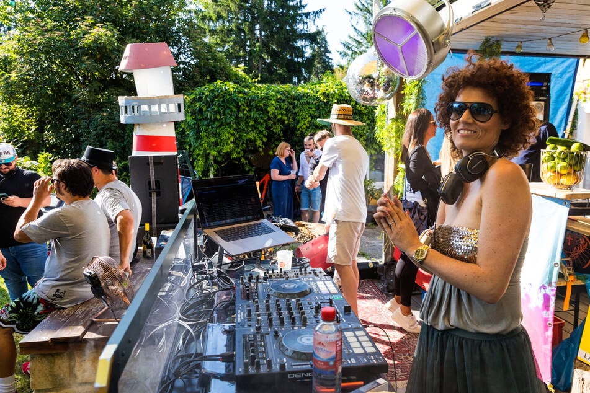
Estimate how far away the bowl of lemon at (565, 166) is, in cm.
247.3
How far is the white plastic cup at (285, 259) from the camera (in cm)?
238.5
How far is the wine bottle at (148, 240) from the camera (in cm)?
414.1
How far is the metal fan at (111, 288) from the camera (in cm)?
202.7
